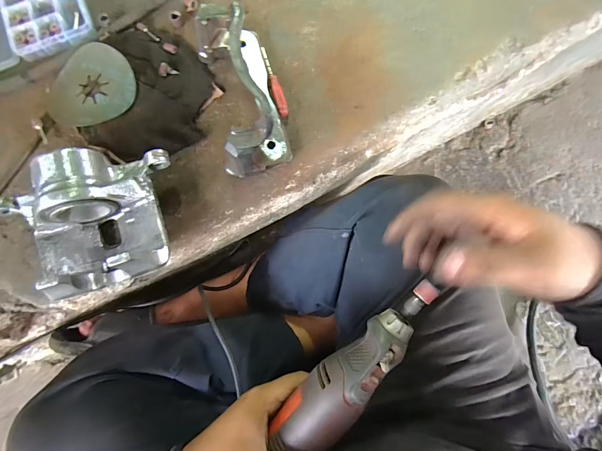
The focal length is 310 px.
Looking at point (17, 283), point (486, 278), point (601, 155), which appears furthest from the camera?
point (601, 155)

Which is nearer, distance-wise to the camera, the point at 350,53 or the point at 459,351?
the point at 459,351

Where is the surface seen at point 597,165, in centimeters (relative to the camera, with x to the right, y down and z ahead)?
(58.4, -11.8, 60.5)

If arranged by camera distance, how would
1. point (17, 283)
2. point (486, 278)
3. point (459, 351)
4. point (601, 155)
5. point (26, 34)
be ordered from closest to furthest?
point (486, 278) → point (459, 351) → point (17, 283) → point (26, 34) → point (601, 155)

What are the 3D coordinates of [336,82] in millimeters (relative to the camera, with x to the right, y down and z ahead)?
(44, -178, 391)

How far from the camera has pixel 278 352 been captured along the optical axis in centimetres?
41.3

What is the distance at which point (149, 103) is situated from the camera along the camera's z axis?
14.97 inches

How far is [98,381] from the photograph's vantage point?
319 millimetres

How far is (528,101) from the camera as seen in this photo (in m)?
0.632

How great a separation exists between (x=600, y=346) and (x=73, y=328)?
61.8cm

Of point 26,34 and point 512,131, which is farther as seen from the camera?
point 512,131

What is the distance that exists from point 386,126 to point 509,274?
0.248m

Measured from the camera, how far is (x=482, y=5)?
15.96 inches

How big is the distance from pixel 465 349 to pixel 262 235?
37.2 cm

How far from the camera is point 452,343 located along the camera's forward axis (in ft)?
1.014

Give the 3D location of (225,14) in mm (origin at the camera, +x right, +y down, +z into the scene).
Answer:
(-82, -229, 344)

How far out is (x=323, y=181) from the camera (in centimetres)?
39.9

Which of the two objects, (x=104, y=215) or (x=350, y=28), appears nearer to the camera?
(x=104, y=215)

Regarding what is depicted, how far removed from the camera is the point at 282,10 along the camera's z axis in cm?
41.8

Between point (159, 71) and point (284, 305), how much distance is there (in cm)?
33.5

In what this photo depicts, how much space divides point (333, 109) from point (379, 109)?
0.056 meters

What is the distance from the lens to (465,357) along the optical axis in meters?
0.305

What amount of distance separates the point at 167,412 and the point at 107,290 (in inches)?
6.16
